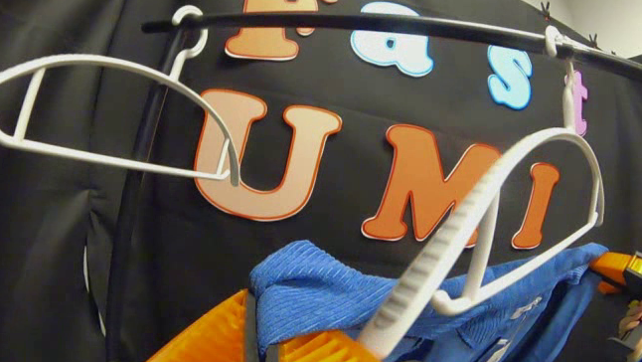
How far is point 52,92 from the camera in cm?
43.8

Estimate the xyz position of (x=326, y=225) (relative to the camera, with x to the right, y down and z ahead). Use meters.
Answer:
(0.014, 0.114, 0.715)

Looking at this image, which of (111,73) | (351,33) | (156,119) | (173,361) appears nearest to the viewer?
(173,361)

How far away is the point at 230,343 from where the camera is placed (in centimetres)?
9.4

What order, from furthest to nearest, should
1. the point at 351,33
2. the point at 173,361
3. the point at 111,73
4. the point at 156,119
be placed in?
the point at 351,33 > the point at 111,73 > the point at 156,119 > the point at 173,361

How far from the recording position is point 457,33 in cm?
21.3

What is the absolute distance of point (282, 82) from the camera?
2.270ft

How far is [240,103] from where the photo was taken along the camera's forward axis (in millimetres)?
667

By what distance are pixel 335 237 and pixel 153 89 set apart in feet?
1.818

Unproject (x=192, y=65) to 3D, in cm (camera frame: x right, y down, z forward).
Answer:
(-30.0, -31.0, 66.0)

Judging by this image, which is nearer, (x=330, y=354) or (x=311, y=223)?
(x=330, y=354)

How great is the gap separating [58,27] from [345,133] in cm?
68.7

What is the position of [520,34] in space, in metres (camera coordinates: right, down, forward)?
(0.171, -0.123, 0.196)

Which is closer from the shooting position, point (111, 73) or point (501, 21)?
point (111, 73)

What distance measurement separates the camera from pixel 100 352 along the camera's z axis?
0.606 m

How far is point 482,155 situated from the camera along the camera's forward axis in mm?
752

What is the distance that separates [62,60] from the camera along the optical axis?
14.1 centimetres

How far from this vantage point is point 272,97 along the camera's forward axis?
2.259ft

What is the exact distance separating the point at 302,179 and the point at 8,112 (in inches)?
24.33

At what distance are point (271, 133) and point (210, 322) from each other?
61.7cm

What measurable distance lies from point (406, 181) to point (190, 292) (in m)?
0.610

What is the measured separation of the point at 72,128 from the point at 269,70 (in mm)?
483

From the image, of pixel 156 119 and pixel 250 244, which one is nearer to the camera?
pixel 156 119
